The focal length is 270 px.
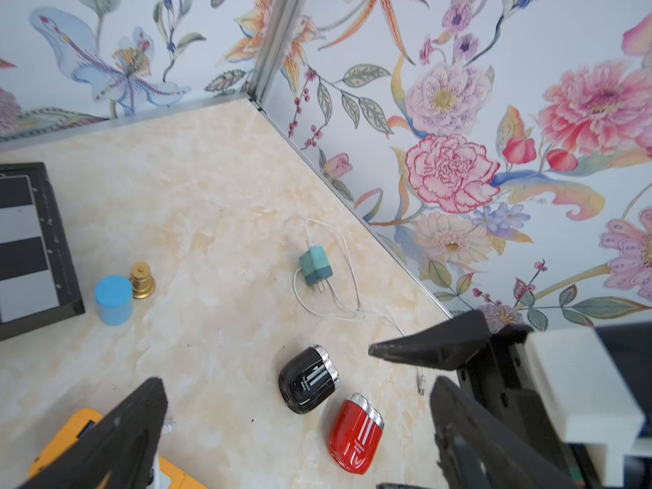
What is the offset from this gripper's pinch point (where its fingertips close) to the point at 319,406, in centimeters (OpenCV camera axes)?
(0.0, 14.1, 25.4)

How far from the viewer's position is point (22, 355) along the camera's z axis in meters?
0.22

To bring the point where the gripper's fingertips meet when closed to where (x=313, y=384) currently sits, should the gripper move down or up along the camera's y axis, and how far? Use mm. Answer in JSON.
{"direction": "down", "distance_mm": 104}

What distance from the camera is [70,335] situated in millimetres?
246

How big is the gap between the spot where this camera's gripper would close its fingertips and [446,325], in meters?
0.14

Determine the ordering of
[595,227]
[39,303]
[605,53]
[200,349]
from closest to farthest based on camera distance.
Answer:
[39,303] → [200,349] → [605,53] → [595,227]

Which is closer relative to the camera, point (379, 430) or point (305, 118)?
point (379, 430)

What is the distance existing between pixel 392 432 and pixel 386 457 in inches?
1.17

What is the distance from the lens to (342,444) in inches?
12.40

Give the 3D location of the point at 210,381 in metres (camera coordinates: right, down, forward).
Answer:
(-0.129, 0.142, 0.296)

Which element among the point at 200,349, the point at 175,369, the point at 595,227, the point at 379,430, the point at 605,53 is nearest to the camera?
the point at 175,369

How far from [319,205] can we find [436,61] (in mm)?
288

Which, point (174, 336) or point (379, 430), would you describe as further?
point (379, 430)

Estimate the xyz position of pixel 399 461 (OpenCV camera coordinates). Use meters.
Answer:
(0.094, 0.264, 0.374)

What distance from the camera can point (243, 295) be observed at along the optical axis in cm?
36.3

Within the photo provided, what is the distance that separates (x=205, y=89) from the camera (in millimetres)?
503

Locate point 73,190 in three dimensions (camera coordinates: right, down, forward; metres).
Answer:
(-0.310, -0.063, 0.306)

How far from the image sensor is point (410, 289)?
55.1 centimetres

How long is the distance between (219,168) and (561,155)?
52.2 cm

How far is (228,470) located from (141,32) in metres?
0.51

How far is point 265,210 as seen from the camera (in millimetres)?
453

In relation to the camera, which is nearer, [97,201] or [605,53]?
[97,201]

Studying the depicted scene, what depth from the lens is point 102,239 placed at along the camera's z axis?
0.30 metres

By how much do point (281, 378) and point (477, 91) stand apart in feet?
1.59

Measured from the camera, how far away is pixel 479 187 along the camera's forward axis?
508 mm

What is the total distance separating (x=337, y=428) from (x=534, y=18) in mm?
547

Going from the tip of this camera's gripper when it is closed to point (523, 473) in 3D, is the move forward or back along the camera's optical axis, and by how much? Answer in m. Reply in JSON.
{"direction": "back", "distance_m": 0.032}
